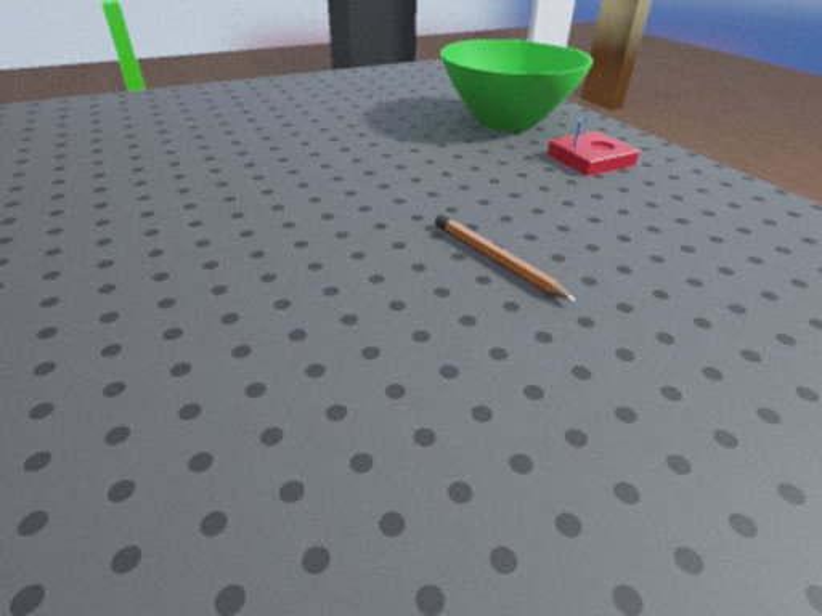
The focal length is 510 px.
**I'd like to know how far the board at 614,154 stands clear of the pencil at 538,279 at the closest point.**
17.2 cm

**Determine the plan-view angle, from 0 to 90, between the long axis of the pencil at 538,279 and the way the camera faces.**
39 degrees

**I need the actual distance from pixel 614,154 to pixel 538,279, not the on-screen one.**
23.2 cm

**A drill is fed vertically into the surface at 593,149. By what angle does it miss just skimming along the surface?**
85 degrees

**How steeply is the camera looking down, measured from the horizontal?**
38 degrees

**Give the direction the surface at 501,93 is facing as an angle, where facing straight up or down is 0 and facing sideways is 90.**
60 degrees

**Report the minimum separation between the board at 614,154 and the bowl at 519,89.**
4.5 cm

